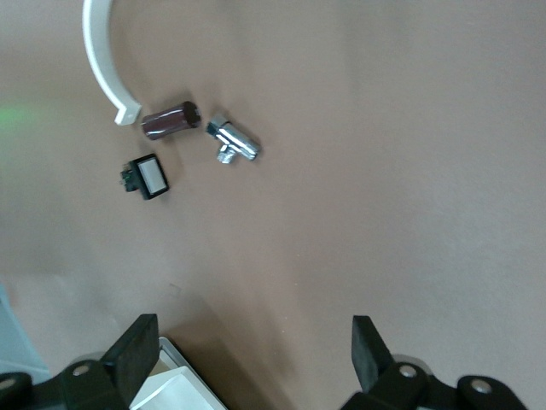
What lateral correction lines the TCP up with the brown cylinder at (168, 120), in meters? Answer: left: 0.10 m
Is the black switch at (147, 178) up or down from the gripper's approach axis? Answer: up
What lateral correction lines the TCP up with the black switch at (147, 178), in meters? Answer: left: 0.14 m
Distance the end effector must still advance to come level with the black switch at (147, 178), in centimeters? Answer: approximately 24 cm
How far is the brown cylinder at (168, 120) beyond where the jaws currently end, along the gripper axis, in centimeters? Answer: approximately 20 cm
